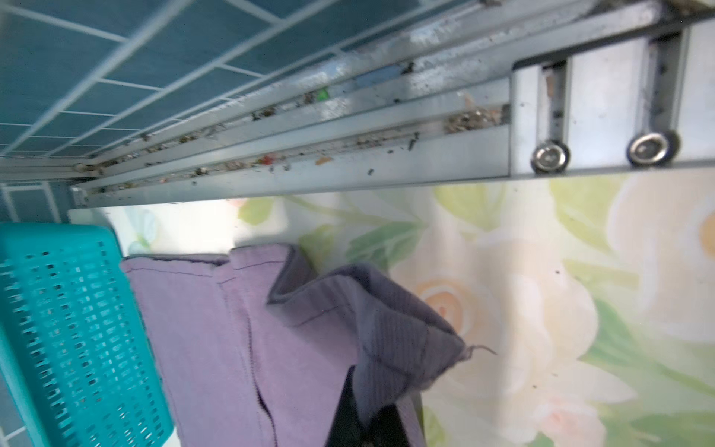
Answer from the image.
Input: Less than 50 cm between the lens and the spot at pixel (x=184, y=131)? True or false?
Output: True.
Input: Estimate how far from the lens the spot at pixel (x=331, y=259) is. (Unit: centimetres) A rough figure will do. Reply in plain English.
Output: The depth of the spot at pixel (x=331, y=259) is 15 cm.
Input: what depth is the spot at pixel (x=515, y=105) at
(Unit: centimetres) A rough figure will do. Reply in plain English.
Output: The z-distance from the camera to the spot at pixel (x=515, y=105) is 11 cm.
Input: Which one is more in the foreground, the spot at pixel (x=623, y=298) or the spot at pixel (x=93, y=334)? Reply in plain English.
Output: From the camera's viewpoint, the closer of the spot at pixel (x=623, y=298) and the spot at pixel (x=93, y=334) is the spot at pixel (x=623, y=298).
Input: Please report the distance between the lens and the spot at pixel (x=165, y=64). (Unit: centimetres) A rough figure will do. Reply in plain English.
Output: Along the camera's viewing axis, the spot at pixel (x=165, y=64) is 15 cm out.
Input: What depth does the camera see the spot at pixel (x=183, y=370) at? (Unit: centimetres) A rough figure will do. Reply in plain English.
Output: The depth of the spot at pixel (x=183, y=370) is 30 cm.
